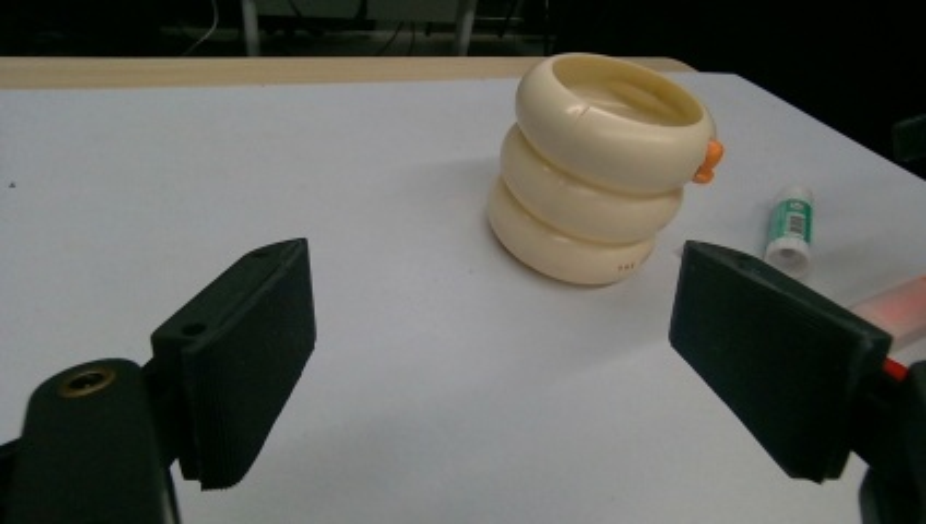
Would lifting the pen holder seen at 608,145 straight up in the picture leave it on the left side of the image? No.
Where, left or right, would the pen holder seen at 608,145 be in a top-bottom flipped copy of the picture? Right.
